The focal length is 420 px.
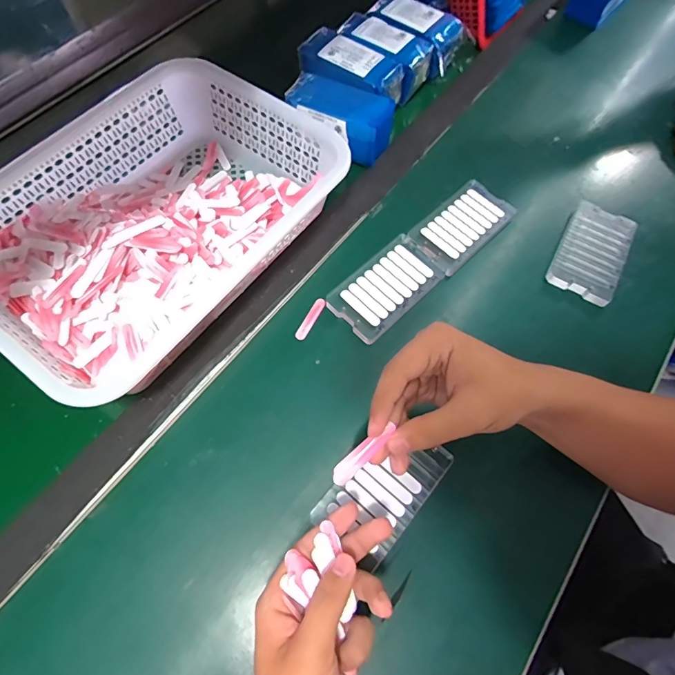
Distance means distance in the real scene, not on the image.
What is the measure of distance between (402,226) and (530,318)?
0.585ft

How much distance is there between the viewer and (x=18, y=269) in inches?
15.99

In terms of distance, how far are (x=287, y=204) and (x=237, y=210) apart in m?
0.06

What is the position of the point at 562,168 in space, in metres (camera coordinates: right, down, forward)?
(0.300, -0.226, 0.562)

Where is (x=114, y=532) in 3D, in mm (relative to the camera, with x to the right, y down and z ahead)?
(-185, 162, 351)

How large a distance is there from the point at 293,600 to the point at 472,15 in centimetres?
76.0

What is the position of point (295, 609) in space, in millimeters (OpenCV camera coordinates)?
(-28, 179, 277)

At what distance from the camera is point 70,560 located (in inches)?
13.33

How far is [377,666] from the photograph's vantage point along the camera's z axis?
316 mm

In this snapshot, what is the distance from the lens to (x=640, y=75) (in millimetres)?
625

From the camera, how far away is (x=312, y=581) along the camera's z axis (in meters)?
0.28

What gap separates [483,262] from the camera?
0.47m

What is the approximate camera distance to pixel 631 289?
478mm

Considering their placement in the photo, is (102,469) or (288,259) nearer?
(102,469)

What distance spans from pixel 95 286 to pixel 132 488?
0.18 m

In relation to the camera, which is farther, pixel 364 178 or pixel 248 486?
pixel 364 178

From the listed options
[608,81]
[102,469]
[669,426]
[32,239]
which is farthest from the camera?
[608,81]

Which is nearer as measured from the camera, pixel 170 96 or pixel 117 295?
pixel 117 295

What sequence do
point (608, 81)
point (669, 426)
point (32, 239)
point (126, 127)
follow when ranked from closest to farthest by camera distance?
point (669, 426) → point (32, 239) → point (126, 127) → point (608, 81)

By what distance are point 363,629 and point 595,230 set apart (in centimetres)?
47.3

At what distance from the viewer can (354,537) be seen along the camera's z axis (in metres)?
0.30

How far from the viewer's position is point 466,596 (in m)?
0.34

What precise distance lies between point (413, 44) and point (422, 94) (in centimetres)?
6.6
